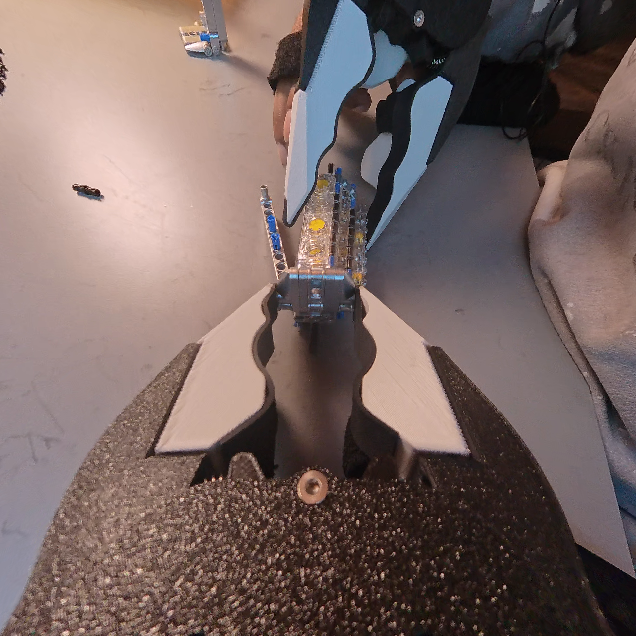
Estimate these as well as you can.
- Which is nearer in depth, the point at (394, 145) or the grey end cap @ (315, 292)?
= grey end cap @ (315, 292)
